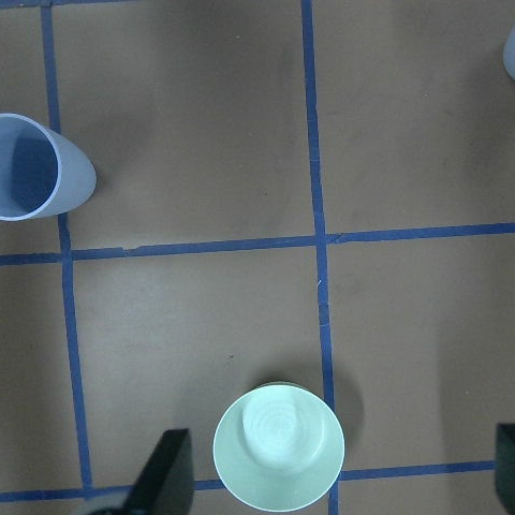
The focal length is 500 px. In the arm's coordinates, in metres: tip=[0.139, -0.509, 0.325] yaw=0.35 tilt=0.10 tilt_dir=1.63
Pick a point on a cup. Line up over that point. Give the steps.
Cup: pixel (20, 172)
Where the gripper would land: (309, 314)
Gap right in the image ~ -0.259 m
Gap up in the image ~ 0.138 m
Image right, in the arm's axes = (cos(yaw), sin(yaw)) = (cos(0.35), sin(0.35)) = (0.939, 0.343)
Image up, in the arm's axes = (-sin(yaw), cos(yaw)) = (-0.343, 0.939)
Move = gap right * image right + gap up * image up = -0.259 * (0.939, 0.343) + 0.138 * (-0.343, 0.939) = (-0.291, 0.041) m
Target = tip + move = (0.139, -0.509) + (-0.291, 0.041) = (-0.152, -0.468) m
Length of the move = sqrt((-0.291)**2 + 0.041**2) = 0.294 m
Already lined up (within 0.02 m)? 0.294 >= 0.02, so no
